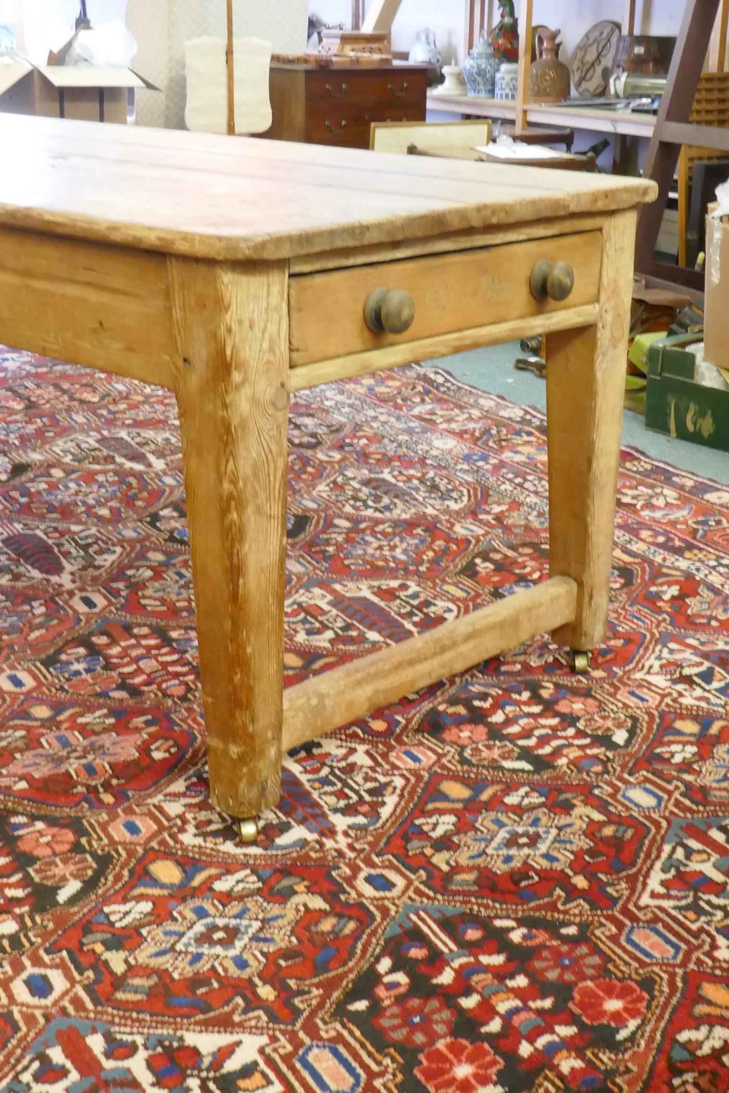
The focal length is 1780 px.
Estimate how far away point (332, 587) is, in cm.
326.6
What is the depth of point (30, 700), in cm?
296.2
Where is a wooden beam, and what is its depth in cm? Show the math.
Pixel: (423, 660)
Edges: (283, 724), (576, 591)
Size in the image = √((576 − 283)² + (724 − 591)²) = 322 px
True size ≈ 52.3 cm
Depth = focal length × true size / size in the image = 1780 × 52.3 / 322 = 289.1 cm
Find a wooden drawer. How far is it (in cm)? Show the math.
Pixel: (435, 295)
Edges: (291, 323), (599, 260)
Size in the image = √((599 − 291)² + (323 − 260)²) = 314 px
True size ≈ 48.0 cm
Depth = focal length × true size / size in the image = 1780 × 48.0 / 314 = 272.1 cm
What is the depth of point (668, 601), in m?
3.217
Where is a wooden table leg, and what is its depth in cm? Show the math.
Pixel: (235, 511)
Edges: (226, 267), (248, 813)
Size in the image = √((248 − 226)² + (813 − 267)²) = 546 px
True size ≈ 80.8 cm
Depth = focal length × true size / size in the image = 1780 × 80.8 / 546 = 263.4 cm
